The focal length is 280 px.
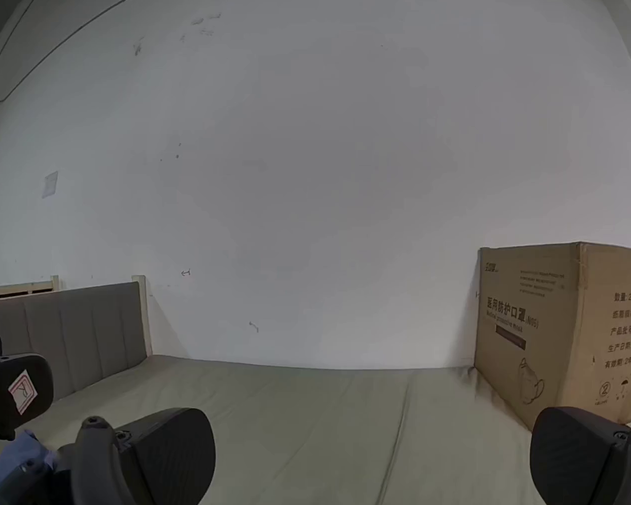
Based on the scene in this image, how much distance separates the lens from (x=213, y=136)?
120.8cm

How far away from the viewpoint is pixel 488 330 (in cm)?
87.0

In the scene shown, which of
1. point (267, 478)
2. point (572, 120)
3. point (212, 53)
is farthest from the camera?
point (212, 53)

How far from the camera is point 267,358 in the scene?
3.715ft

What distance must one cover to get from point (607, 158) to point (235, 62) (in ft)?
6.328

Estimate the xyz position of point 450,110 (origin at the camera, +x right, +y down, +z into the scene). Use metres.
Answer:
(0.542, -0.620, 1.023)

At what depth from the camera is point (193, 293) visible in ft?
3.946

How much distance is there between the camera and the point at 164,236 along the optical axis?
1.239 metres

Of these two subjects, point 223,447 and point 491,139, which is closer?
point 223,447

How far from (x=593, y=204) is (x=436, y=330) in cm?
99.8

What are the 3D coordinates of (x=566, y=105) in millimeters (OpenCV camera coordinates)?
(1160, -776, 889)

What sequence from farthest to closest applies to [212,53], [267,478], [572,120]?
[212,53]
[572,120]
[267,478]

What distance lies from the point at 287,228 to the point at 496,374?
0.948 metres

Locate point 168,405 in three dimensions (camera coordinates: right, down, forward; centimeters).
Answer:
(-47.7, 45.0, 73.2)

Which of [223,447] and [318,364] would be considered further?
[318,364]

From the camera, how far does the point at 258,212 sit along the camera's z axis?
3.797ft

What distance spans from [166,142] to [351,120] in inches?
35.40

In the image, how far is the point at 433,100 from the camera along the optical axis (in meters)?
1.038

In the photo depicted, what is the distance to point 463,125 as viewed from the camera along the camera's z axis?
3.318 ft

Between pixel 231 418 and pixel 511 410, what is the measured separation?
810 millimetres

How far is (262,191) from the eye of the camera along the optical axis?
3.795ft

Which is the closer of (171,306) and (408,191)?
(408,191)

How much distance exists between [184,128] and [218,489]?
55.46 inches
